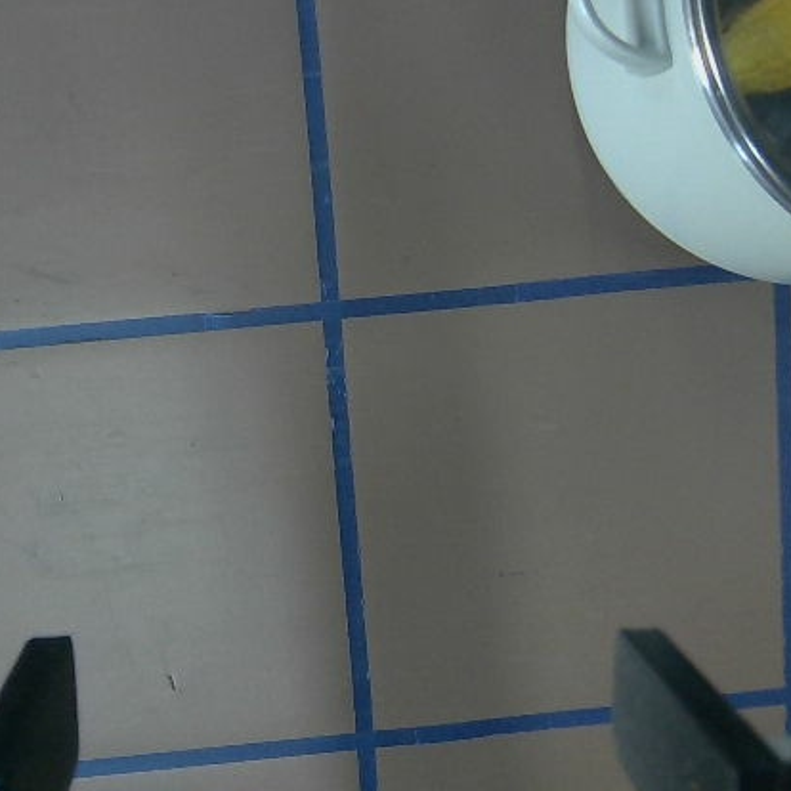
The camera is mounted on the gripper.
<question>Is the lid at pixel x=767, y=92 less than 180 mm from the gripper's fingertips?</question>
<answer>no</answer>
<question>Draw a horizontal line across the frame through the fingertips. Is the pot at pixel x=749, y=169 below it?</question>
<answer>no</answer>
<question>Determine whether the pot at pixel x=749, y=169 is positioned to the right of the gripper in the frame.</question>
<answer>yes</answer>
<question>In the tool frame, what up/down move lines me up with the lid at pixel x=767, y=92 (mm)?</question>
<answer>142 mm up</answer>
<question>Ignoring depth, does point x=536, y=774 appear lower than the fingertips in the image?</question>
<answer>yes</answer>
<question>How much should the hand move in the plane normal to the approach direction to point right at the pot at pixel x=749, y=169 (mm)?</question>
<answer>167 mm right, 101 mm up</answer>
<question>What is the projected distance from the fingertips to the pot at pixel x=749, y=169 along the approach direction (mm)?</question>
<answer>179 mm</answer>
